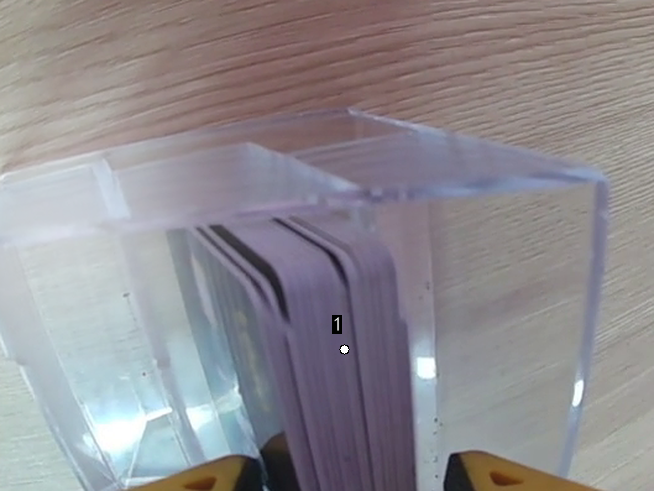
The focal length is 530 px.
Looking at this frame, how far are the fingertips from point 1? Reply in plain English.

0.042 m from the fingertips.

